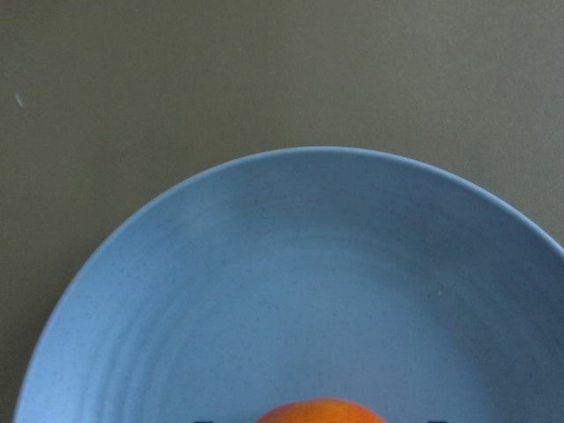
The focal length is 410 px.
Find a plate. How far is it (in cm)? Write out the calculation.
Pixel: (291, 282)
Edge pixels: (288, 150), (288, 403)
Apparent span = 403 − 150 = 253 px
True span ≈ 10.2 cm
Depth = focal length × true span ÷ apparent span = 410 × 10.2 ÷ 253 = 16.5 cm
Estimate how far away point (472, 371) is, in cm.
15.7
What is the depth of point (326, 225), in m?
0.174
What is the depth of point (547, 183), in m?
0.177
